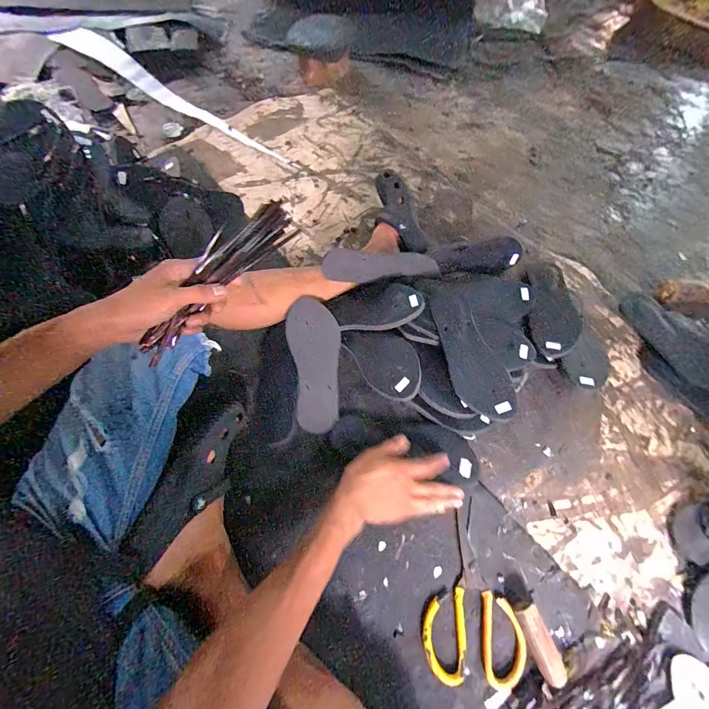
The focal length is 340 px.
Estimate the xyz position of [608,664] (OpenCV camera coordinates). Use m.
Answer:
(0.333, 0.407, 0.445)

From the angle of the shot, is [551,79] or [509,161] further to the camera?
[551,79]

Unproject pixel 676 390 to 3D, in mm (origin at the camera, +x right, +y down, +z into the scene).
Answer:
(625, 69, 658)

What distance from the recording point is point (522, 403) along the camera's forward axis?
623 mm

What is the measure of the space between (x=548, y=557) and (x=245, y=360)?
557mm

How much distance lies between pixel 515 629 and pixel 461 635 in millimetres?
75

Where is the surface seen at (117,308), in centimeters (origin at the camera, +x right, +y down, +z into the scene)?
(-25.6, -5.0, 36.6)

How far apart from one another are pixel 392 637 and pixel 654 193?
1.199 m

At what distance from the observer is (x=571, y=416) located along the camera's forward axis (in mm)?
614

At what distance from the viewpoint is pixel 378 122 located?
0.980 meters

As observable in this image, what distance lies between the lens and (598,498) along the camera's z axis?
556mm

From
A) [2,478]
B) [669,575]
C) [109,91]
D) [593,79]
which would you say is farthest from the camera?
[593,79]

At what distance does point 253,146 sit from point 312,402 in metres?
0.780

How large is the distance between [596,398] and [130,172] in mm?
983

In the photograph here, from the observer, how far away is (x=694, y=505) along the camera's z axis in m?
0.540

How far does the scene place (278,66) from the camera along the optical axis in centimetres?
104.3

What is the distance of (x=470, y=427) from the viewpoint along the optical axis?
0.592 m

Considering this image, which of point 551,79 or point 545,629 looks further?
point 551,79

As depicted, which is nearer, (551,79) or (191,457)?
(191,457)

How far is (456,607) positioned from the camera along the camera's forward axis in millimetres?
473

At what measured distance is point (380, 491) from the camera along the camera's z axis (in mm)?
484

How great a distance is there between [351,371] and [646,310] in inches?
25.94

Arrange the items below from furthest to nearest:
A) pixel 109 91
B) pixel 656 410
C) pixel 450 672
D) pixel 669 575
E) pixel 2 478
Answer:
1. pixel 109 91
2. pixel 656 410
3. pixel 669 575
4. pixel 450 672
5. pixel 2 478
